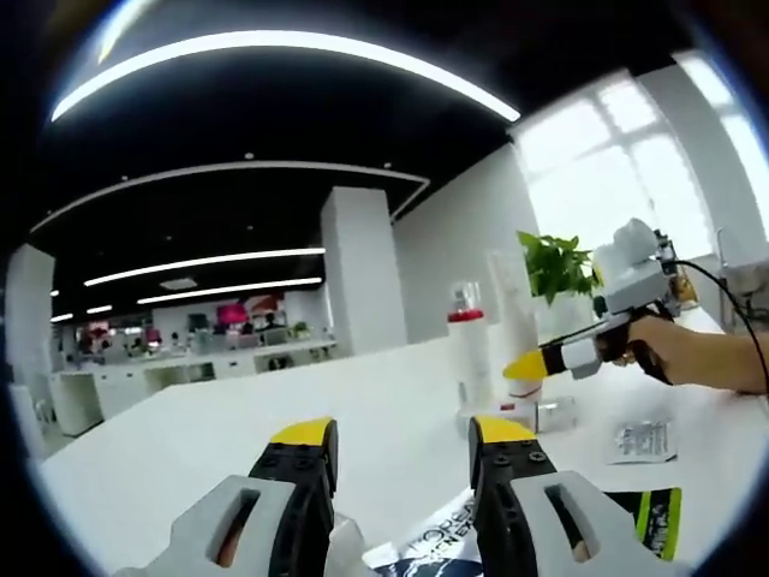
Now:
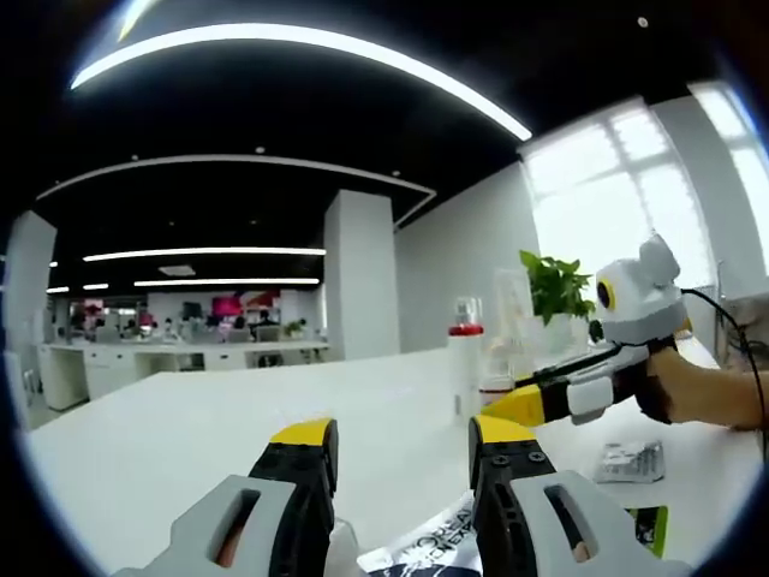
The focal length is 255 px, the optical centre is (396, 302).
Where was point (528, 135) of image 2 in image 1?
[516, 115]
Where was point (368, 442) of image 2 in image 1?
[375, 437]
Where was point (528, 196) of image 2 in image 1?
[521, 177]
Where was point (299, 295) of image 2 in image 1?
[303, 295]
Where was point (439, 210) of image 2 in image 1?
[434, 199]
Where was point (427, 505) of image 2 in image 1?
[433, 497]
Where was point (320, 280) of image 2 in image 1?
[322, 279]
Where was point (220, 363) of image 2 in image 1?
[230, 371]
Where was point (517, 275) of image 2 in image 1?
[515, 257]
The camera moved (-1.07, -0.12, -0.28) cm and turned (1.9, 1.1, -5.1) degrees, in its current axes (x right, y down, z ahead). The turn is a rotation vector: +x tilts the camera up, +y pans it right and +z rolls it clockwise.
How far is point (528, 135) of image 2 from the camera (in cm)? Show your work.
Same point in image 1: (516, 115)
Lens distortion: too large to triangulate
Estimated depth ≈ 174.3 cm
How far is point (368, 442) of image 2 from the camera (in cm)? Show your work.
Same point in image 1: (375, 437)
Lens distortion: too large to triangulate
Estimated depth ≈ 25.5 cm
